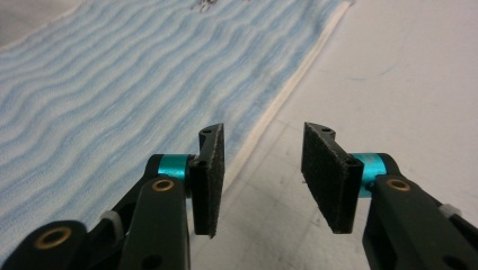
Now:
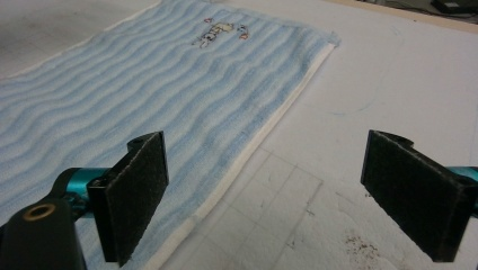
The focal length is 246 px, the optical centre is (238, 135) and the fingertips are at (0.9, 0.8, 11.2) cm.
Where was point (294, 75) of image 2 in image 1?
[307, 39]
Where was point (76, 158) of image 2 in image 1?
[75, 138]
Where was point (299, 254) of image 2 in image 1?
[324, 232]
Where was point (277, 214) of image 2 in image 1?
[299, 190]
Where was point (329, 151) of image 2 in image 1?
[351, 120]
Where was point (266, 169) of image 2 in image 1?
[283, 142]
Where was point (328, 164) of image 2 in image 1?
[350, 134]
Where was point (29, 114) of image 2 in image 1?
[19, 93]
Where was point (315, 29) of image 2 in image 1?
out of view
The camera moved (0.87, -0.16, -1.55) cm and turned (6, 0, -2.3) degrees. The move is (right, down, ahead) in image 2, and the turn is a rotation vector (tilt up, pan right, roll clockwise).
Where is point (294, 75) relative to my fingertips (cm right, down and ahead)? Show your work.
Same point in image 1: (307, 39)
Lens distortion: small
With the camera's turn undone = (307, 39) rotated by (-6, 0, 2.3) degrees = (308, 70)
Parallax in x = 308 - 294 = 14 px
Pixels from centre = 308 - 238 = 70 px
Depth = (focal length * move right - pixels from centre * move ahead) / parallax = (246 * 0.87 - 70 * (-1.55)) / 14 = (214.02 - (-108.5)) / 14 = 322.52 / 14 = 23.0 cm
Right of the camera = (x - centre x) * depth / focal length = (294 - 238) * 23.0 / 246 = 5.2 cm
Down from the camera = (y - centre y) * depth / focal length = (75 - 135) * 23.0 / 246 = -5.6 cm
From the fingertips = (right, down, depth) - fingertips = (5.2, -5.6, 23.0) - (0.9, 0.8, 11.2) = (4.3, -6.4, 11.8) cm
Is that point where the fingertips would close? no
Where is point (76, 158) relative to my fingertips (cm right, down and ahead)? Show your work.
Same point in image 1: (75, 138)
Lens distortion: small
With the camera's turn undone = (75, 138) rotated by (-6, 0, 2.3) degrees = (74, 157)
Parallax in x = 74 - 76 = -2 px, too small to triangulate
Depth ~ 18.2 cm
Right of the camera = (x - centre x) * depth / focal length = (76 - 238) * 18.2 / 246 = -12.0 cm
Down from the camera = (y - centre y) * depth / focal length = (158 - 135) * 18.2 / 246 = 1.7 cm
From the fingertips = (right, down, depth) - fingertips = (-12.0, 1.7, 18.2) - (0.9, 0.8, 11.2) = (-12.9, 0.9, 7.0) cm
Is that point where the fingertips would close? no
